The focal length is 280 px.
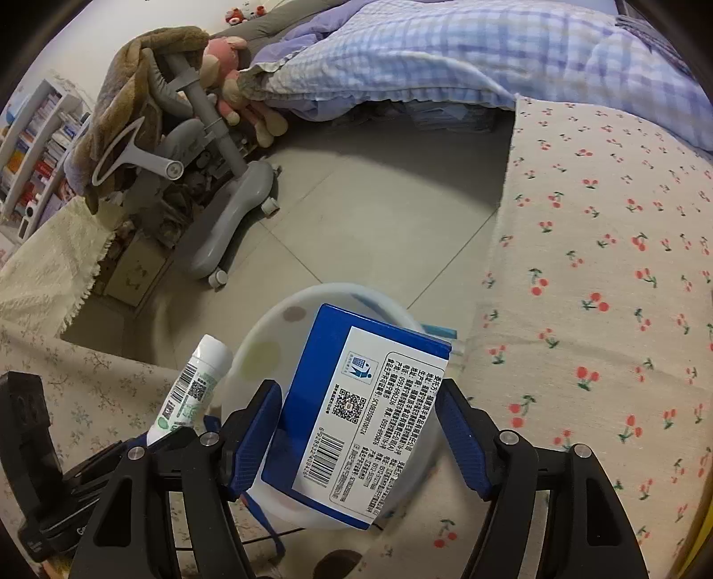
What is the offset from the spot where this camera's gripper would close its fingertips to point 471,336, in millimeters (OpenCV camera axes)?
(70, -22, 35)

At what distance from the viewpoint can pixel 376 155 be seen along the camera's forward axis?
2.663 feet

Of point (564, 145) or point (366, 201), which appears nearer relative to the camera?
point (564, 145)

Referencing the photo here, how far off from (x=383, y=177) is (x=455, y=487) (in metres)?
0.80

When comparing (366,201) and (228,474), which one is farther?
(366,201)

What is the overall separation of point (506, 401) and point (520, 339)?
0.118 ft

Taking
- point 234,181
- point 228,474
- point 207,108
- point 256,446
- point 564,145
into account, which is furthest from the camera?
point 234,181

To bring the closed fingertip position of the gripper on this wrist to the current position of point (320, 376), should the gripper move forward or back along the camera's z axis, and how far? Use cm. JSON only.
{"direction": "back", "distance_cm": 2.2}

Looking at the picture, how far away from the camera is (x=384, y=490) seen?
0.09 metres

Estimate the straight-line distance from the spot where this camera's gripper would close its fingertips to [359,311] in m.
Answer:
0.10

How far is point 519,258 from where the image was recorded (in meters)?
0.16

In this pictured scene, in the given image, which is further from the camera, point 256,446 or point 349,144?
point 349,144

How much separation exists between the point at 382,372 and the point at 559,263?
135mm

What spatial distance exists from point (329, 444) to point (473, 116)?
0.90 m

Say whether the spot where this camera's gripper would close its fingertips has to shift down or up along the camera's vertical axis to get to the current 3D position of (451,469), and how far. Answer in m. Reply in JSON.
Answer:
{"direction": "down", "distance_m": 0.047}

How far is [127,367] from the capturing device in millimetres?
376

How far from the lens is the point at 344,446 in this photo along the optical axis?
3.95 inches

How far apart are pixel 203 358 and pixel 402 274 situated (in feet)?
1.54

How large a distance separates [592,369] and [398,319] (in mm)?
128

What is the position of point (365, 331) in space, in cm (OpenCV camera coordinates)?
(0.2, 0.7, 10.6)

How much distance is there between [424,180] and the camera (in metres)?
0.66

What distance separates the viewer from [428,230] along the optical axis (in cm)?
59.1

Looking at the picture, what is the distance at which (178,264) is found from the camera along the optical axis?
0.94 meters

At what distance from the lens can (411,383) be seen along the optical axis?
0.10m

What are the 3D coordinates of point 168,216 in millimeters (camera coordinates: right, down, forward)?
(-1049, -533, 1179)

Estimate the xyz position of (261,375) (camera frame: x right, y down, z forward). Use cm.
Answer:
(-9.1, 5.8, 24.1)

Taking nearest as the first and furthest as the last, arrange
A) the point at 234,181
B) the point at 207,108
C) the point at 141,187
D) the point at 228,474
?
1. the point at 228,474
2. the point at 141,187
3. the point at 207,108
4. the point at 234,181
